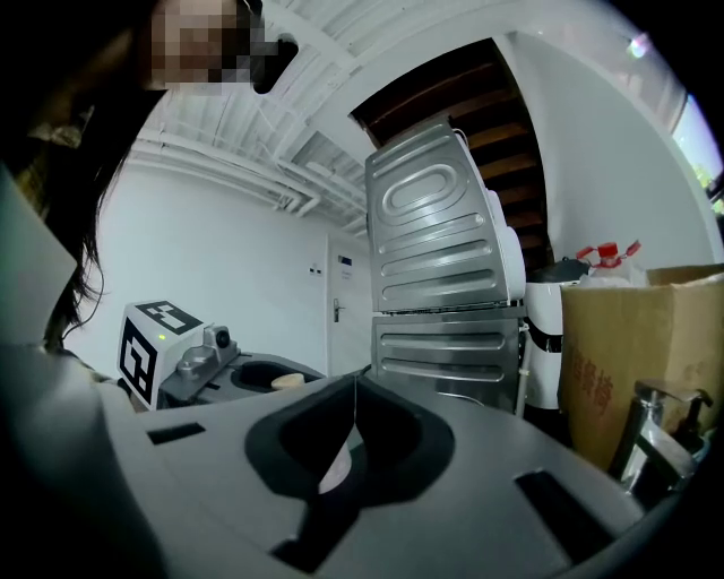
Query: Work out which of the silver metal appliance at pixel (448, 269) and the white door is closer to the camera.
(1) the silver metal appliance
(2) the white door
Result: 1
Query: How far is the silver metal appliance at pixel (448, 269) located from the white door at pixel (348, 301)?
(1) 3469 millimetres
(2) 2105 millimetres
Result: 2
